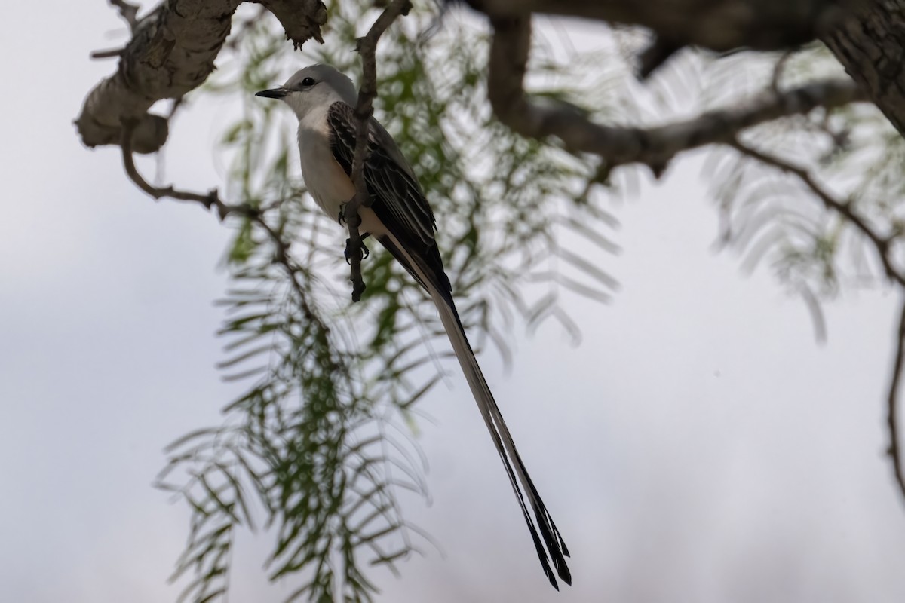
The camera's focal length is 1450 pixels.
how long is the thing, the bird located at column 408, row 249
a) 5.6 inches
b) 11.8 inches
b)
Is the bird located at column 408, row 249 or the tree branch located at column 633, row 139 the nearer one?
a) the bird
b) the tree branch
a)
